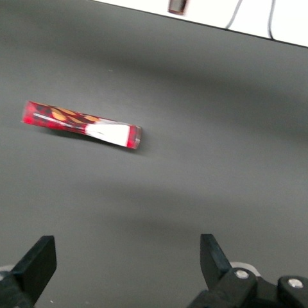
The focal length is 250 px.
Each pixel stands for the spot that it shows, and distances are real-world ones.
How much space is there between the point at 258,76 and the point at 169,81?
19.5 cm

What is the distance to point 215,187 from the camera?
568 mm

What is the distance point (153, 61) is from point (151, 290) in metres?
0.523

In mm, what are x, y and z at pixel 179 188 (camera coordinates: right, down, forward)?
(57, 79, 566)

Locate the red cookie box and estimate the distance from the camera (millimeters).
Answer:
[82, 124], 442 millimeters

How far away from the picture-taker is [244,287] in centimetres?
9.5

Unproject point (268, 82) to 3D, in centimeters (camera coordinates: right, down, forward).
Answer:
(25.2, -15.8, 55.8)

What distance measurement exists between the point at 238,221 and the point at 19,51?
2.035 feet

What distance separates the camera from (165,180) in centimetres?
56.3

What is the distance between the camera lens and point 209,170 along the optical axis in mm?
566

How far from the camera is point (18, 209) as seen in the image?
1.820 ft

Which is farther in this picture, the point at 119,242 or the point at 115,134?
the point at 119,242

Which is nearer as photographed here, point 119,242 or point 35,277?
point 35,277

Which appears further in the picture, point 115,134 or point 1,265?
point 1,265

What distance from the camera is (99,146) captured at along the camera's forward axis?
1.814 ft

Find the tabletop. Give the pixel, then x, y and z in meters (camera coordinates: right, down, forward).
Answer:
(226,160), at (0.162, 0.015, 0.566)

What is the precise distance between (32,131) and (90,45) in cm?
22.9

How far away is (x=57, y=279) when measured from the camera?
22.38 inches

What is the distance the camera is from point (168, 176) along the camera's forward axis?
0.563 m
